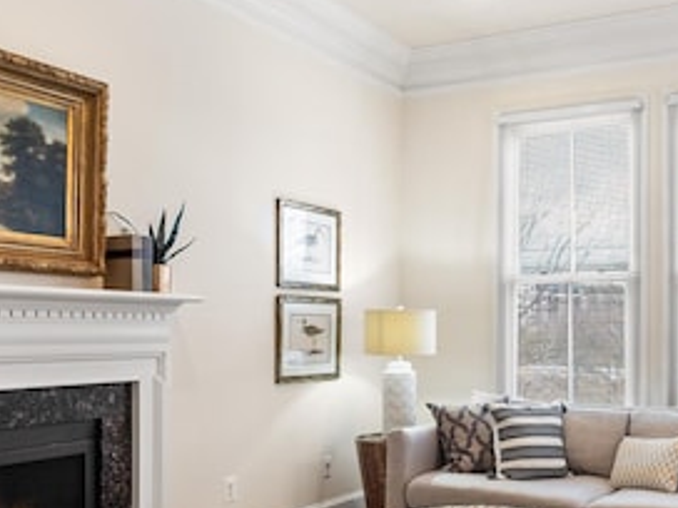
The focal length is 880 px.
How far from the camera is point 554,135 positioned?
5.18 metres

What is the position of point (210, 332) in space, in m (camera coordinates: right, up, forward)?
(-0.58, -0.37, 4.18)

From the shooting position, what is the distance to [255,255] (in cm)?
448

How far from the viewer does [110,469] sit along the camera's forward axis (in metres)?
3.65

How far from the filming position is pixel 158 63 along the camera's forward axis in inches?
158

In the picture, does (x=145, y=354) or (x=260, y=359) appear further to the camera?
(x=260, y=359)

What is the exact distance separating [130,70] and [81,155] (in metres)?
0.50

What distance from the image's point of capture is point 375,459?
4613 mm

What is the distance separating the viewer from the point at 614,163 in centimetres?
494

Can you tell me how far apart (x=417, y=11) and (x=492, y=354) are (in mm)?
1997

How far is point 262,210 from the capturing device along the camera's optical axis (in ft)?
14.9

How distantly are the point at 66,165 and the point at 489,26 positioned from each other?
259cm

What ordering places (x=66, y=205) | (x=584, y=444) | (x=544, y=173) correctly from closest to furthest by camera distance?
(x=66, y=205), (x=584, y=444), (x=544, y=173)

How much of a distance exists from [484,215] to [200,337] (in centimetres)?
202

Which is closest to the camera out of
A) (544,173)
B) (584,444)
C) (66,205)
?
(66,205)

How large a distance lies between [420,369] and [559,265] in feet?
3.64

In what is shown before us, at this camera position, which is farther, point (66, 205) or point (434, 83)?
point (434, 83)

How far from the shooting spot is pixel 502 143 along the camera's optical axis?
5.33 meters

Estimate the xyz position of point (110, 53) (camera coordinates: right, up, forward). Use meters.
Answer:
(-0.89, 0.79, 3.82)

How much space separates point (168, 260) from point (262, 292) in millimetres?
665

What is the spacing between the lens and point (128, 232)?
12.4ft

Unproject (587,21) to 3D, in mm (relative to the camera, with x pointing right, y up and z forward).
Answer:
(1388, 1295, 4910)

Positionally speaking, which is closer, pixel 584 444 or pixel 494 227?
pixel 584 444
